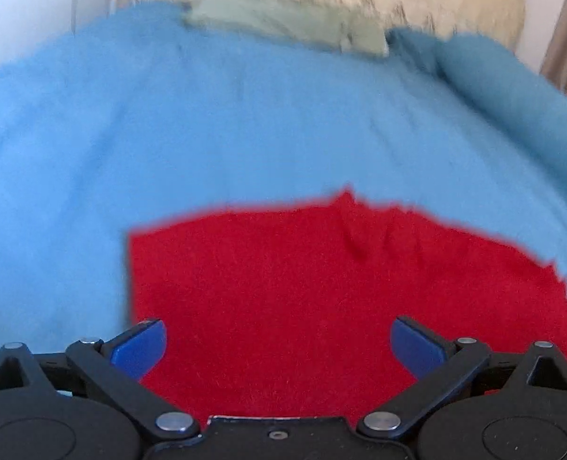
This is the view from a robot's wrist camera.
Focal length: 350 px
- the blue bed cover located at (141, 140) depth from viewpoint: 352 millimeters
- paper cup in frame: no
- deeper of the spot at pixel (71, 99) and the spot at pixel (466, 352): the spot at pixel (71, 99)
